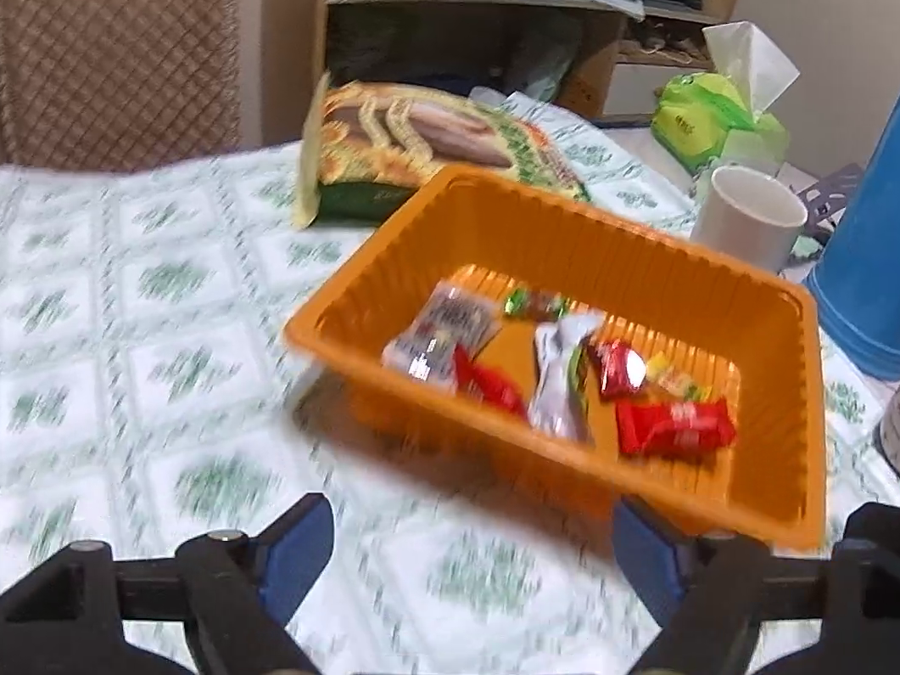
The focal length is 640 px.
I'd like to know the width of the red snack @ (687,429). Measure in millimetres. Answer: Maybe 30 millimetres.
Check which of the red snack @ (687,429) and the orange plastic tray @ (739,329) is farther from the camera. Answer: The orange plastic tray is the more distant one.
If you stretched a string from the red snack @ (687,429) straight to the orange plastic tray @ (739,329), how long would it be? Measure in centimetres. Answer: My estimate is 11.4 centimetres.
